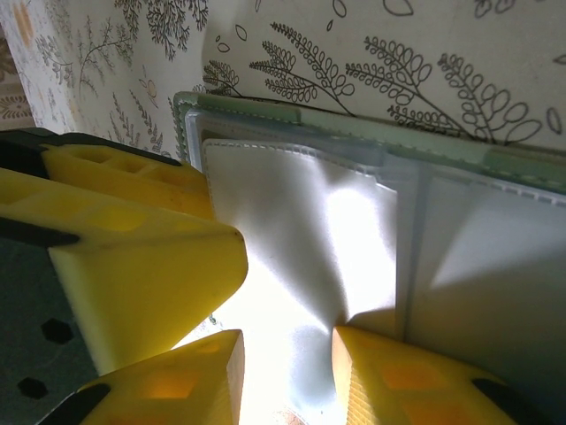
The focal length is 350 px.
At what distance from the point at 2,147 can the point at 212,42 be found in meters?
0.067

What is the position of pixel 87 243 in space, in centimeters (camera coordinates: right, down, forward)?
(-3.6, 0.6, 6.3)

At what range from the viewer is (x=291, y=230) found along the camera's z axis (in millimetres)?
93

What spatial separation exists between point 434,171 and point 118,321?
0.066 metres

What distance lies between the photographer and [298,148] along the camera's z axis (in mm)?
82

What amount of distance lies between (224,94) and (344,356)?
8.3cm

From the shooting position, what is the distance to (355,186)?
0.242ft

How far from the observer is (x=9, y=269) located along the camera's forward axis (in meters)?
0.060

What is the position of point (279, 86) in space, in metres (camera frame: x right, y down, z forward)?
(-0.001, -0.033, 0.089)

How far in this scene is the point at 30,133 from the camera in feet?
0.356

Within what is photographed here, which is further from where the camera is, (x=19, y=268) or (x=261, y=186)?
(x=261, y=186)

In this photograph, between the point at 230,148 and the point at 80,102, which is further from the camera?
the point at 80,102

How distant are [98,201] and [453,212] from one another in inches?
2.93

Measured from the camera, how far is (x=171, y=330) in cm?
7.6

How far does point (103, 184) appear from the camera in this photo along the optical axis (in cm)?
9.8

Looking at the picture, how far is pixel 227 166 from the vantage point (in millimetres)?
104

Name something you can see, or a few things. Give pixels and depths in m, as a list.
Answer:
- card holder (495, 266): 0.060 m
